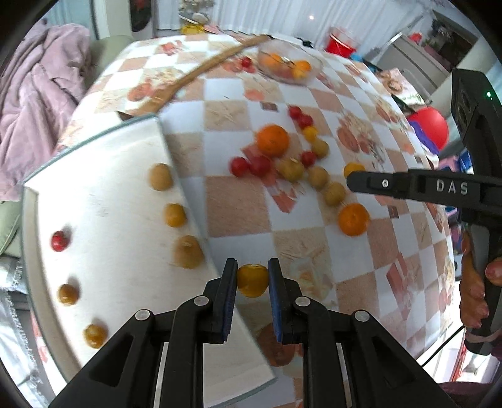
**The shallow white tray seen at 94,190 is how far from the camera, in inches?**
6.3 inches

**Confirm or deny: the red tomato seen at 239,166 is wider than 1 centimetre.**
yes

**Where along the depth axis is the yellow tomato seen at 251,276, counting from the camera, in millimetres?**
113 millimetres

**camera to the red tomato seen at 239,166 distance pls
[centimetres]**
19.4 centimetres

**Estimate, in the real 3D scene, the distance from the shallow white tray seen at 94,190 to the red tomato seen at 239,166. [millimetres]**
166 millimetres

